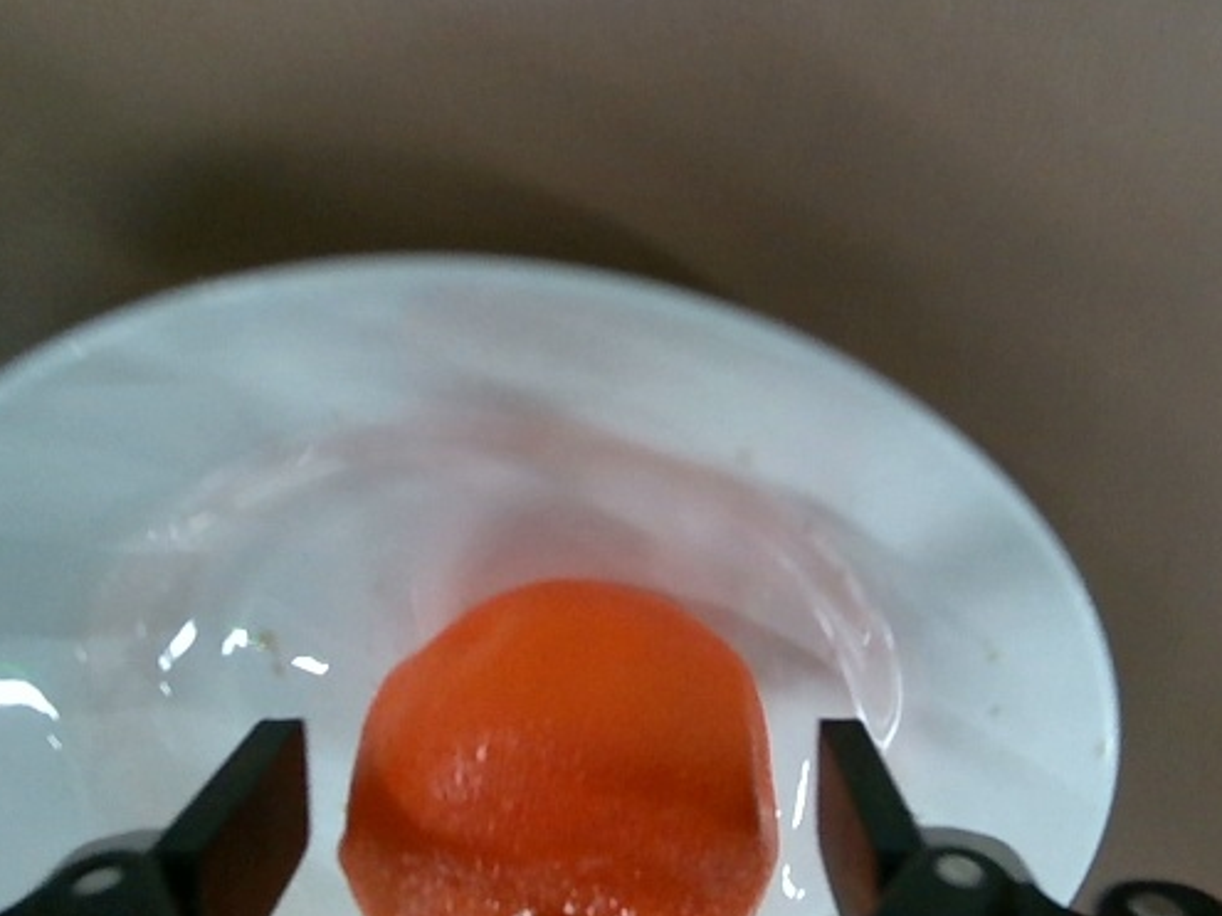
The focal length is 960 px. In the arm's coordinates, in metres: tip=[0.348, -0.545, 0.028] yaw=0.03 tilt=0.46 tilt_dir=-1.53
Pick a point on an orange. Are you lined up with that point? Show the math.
Orange: at (561, 774)
Going straight down, the gripper lands at: (569, 616)
Error right in the picture ≈ 0.002 m
Error up in the picture ≈ 0.022 m (measured in the arm's xy plane; from this camera angle, the point appears below the landing spot)
Picture right, in the arm's axes = (cos(yaw), sin(yaw)) = (cos(0.03), sin(0.03)) = (1.000, 0.030)
Picture up, in the arm's axes = (-sin(yaw), cos(yaw)) = (-0.030, 1.000)
Move = error right · picture right + error up · picture up = 0.002 · (1.000, 0.030) + 0.022 · (-0.030, 1.000) = (0.001, 0.022) m
New position = tip + move = (0.348, -0.545) + (0.001, 0.022) = (0.349, -0.523) m
Length of the move = √(0.001² + 0.022²) = 0.022 m
Lined up (within 0.02 m)? 0.022 ≥ 0.02, so no
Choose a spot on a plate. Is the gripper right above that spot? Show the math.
Plate: at (124, 502)
Going straight down, the gripper lands at: (569, 616)
Error right in the picture ≈ -0.071 m
Error up in the picture ≈ 0.043 m
Picture right, in the arm's axes = (cos(yaw), sin(yaw)) = (cos(0.03), sin(0.03)) = (1.000, 0.030)
Picture up, in the arm's axes = (-sin(yaw), cos(yaw)) = (-0.030, 1.000)
Move = error right · picture right + error up · picture up = -0.071 · (1.000, 0.030) + 0.043 · (-0.030, 1.000) = (-0.072, 0.041) m
New position = tip + move = (0.348, -0.545) + (-0.072, 0.041) = (0.276, -0.504) m
Length of the move = √((-0.072)² + 0.041²) = 0.083 m
Lined up (within 0.02 m)? 0.083 ≥ 0.02, so no
